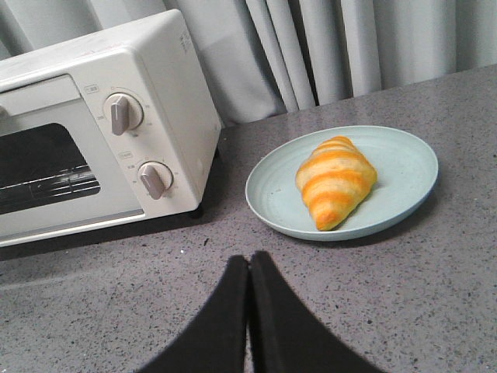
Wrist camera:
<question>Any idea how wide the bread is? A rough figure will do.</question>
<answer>0.08 m.</answer>
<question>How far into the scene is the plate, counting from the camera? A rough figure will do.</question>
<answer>0.42 m.</answer>
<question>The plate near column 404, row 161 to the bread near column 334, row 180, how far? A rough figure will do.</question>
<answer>0.10 m.</answer>
